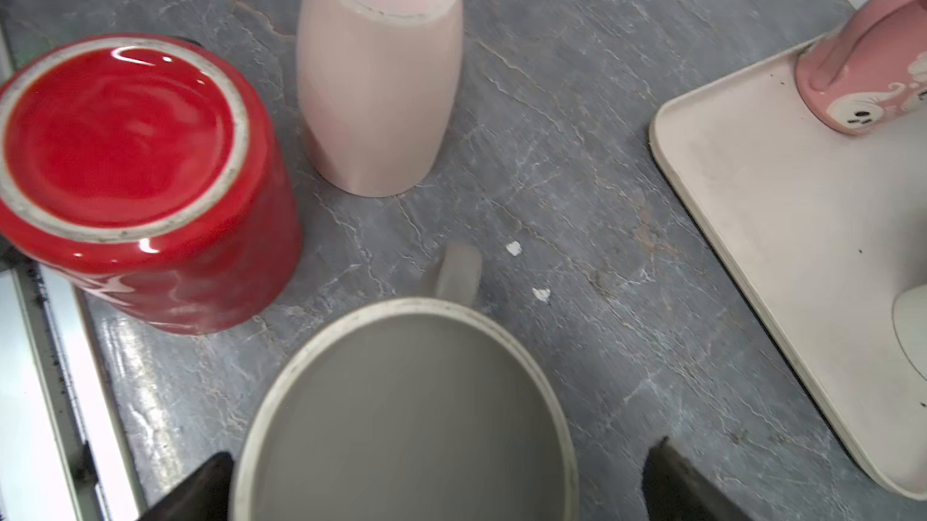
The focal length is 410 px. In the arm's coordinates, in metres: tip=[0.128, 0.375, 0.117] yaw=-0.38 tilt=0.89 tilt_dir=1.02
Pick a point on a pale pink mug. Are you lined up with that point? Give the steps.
Pale pink mug: at (379, 59)
Where the gripper would land, going straight down: (390, 454)
Gap right in the picture ≈ -0.019 m
Gap up in the picture ≈ 0.128 m
Picture right, in the arm's axes = (cos(yaw), sin(yaw)) = (cos(-0.38), sin(-0.38)) = (0.929, -0.371)
Picture up, in the arm's axes = (-sin(yaw), cos(yaw)) = (0.371, 0.929)
Move = gap right × picture right + gap up × picture up = -0.019 × (0.929, -0.371) + 0.128 × (0.371, 0.929) = (0.030, 0.126) m
Goal = tip + move = (0.128, 0.375) + (0.030, 0.126) = (0.158, 0.501) m
Distance to move = √(0.030² + 0.126²) = 0.130 m
Lined up (within 0.02 m)? 0.130 ≥ 0.02, so no
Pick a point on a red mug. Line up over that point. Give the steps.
Red mug: at (130, 172)
Where the gripper would land, going straight down: (390, 454)
Gap right in the picture ≈ -0.092 m
Gap up in the picture ≈ 0.077 m
Picture right, in the arm's axes = (cos(yaw), sin(yaw)) = (cos(-0.38), sin(-0.38)) = (0.929, -0.371)
Picture up, in the arm's axes = (-sin(yaw), cos(yaw)) = (0.371, 0.929)
Move = gap right × picture right + gap up × picture up = -0.092 × (0.929, -0.371) + 0.077 × (0.371, 0.929) = (-0.057, 0.106) m
Goal = tip + move = (0.128, 0.375) + (-0.057, 0.106) = (0.071, 0.481) m
Distance to move = √((-0.057)² + 0.106²) = 0.120 m
Lined up before the move (within 0.02 m)? 0.120 ≥ 0.02, so no
